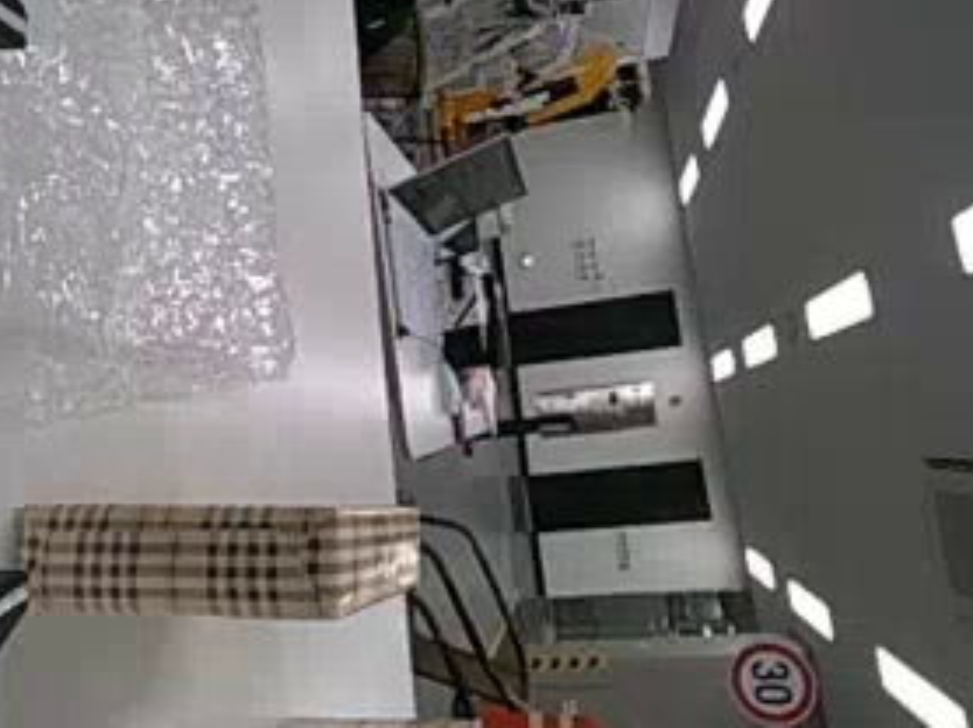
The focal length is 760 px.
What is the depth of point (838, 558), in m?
5.757
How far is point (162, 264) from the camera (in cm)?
30.1
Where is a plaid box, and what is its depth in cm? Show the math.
Position in the image: (194, 561)
Edges: (220, 505), (220, 617)
Size in the image = 617 - 505 = 112 px
Actual size ≈ 3.0 cm
Depth = focal length * actual size / size in the image = 760 * 3.0 / 112 = 20.4 cm
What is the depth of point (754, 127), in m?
6.467
